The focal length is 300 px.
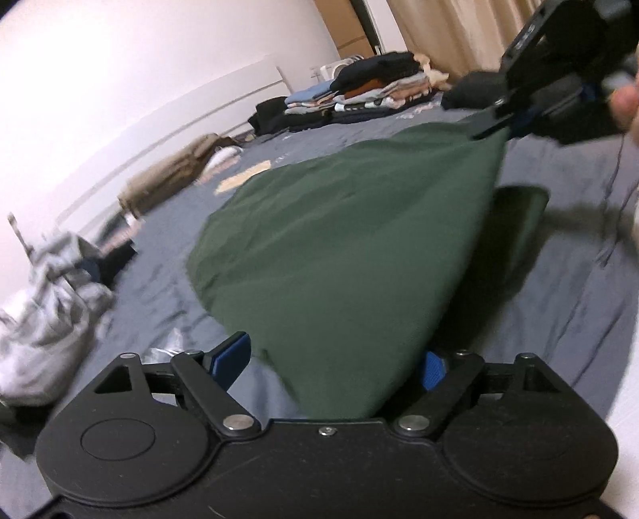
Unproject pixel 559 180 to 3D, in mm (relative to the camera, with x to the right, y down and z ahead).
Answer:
(257, -86, 235)

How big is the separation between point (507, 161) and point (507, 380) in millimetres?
331

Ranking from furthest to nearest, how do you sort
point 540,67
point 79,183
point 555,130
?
point 79,183, point 555,130, point 540,67

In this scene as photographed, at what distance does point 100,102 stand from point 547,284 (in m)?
2.062

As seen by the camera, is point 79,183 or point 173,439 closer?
point 173,439

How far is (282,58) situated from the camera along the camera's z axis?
1716 millimetres

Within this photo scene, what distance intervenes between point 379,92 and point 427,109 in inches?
7.67

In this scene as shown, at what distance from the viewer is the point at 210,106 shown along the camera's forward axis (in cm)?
156.3

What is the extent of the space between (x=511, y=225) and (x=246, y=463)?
0.226m

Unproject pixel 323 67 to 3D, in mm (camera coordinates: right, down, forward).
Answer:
(19, -1198, 1593)

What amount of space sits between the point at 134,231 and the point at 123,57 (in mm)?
1204

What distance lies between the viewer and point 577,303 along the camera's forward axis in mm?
144

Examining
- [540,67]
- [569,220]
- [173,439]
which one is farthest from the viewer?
[569,220]

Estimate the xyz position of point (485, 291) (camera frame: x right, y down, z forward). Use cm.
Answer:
(11.3, 2.2, 18.2)

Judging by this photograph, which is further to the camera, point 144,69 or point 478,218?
point 144,69

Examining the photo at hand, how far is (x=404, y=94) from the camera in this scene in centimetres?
81.0

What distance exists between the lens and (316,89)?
1120 millimetres

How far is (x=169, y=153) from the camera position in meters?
1.512

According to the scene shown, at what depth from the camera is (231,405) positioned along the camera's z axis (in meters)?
0.066

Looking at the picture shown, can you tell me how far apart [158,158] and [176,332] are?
1.560 meters

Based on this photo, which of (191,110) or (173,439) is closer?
(173,439)

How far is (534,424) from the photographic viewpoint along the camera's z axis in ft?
0.154

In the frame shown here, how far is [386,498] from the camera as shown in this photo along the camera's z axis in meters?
0.038
